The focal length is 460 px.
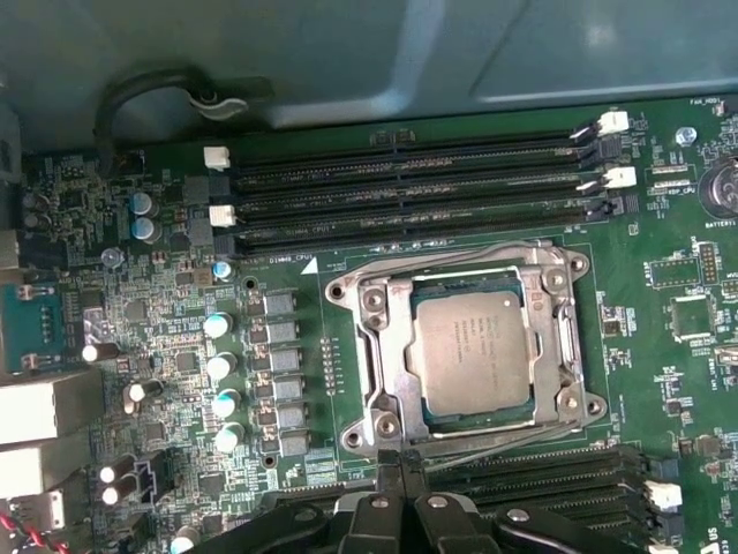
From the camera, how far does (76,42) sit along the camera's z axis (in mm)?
115

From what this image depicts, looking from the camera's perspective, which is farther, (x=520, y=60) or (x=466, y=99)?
(x=466, y=99)

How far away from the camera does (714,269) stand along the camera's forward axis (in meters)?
0.185

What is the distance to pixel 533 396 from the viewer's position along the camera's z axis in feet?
0.565

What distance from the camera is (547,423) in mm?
175

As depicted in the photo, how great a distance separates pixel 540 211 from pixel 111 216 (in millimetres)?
166

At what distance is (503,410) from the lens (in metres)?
0.174

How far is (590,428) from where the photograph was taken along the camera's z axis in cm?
18.0

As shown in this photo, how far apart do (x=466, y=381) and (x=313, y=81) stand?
0.392ft

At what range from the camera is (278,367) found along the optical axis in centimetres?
16.7

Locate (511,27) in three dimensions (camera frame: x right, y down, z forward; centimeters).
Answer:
(4.0, -7.2, 12.7)

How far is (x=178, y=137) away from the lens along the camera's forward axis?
0.177 metres

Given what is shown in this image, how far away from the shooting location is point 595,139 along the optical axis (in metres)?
0.174

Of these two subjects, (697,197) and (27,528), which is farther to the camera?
(697,197)

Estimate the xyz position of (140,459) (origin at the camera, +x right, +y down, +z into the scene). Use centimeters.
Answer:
(-8.1, 6.2, 15.9)

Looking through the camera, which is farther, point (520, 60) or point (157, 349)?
point (157, 349)

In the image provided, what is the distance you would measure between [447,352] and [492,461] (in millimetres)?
47

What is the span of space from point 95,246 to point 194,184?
45mm

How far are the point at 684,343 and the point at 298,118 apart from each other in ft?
0.587

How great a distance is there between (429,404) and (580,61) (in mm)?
130

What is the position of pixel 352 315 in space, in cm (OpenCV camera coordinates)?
(-0.7, 1.3, 17.6)
